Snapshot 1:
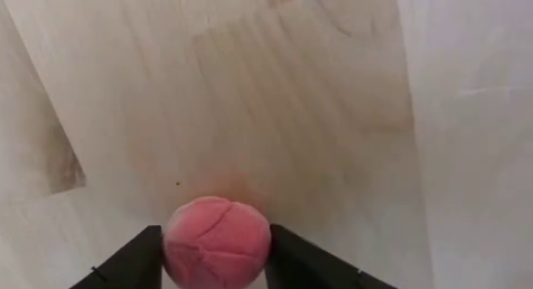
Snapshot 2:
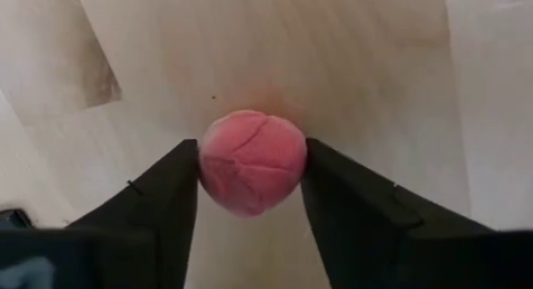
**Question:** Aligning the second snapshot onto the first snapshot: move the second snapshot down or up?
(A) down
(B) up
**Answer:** A

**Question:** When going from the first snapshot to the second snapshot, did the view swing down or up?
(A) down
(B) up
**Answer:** A

